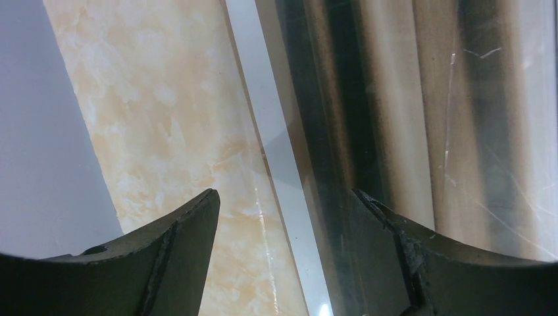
So which is further, the surface at <74, 199> or the surface at <526, 293>? Answer in a sentence.
Answer: The surface at <74, 199> is more distant.
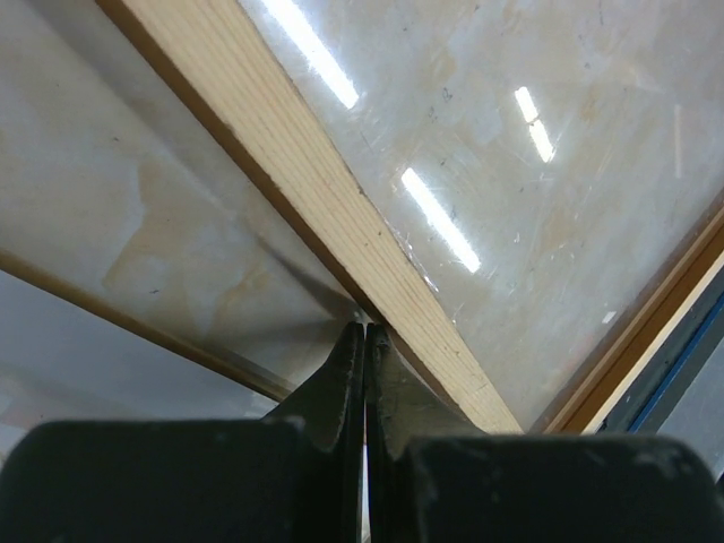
So which is further, the surface at <600, 230> or the surface at <371, 281>? Answer in a sentence.
Answer: The surface at <600, 230> is more distant.
